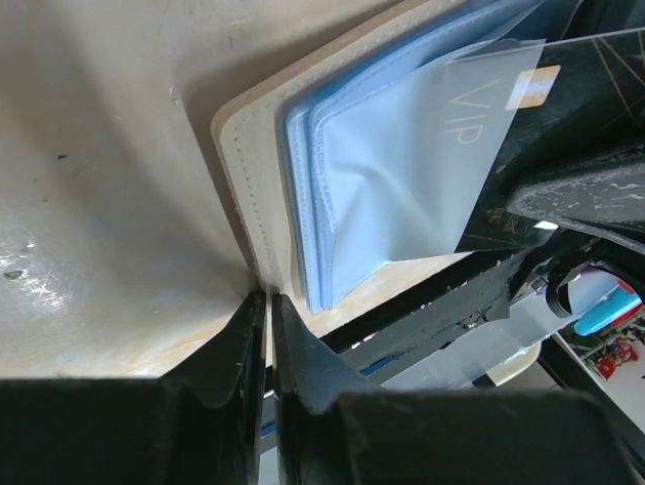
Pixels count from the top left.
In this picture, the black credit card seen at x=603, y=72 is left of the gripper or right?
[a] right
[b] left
[a]
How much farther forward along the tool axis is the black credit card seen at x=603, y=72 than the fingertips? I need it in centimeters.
1.0 cm
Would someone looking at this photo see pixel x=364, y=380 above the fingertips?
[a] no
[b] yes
[a]
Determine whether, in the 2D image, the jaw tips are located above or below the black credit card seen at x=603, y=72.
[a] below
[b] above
[a]
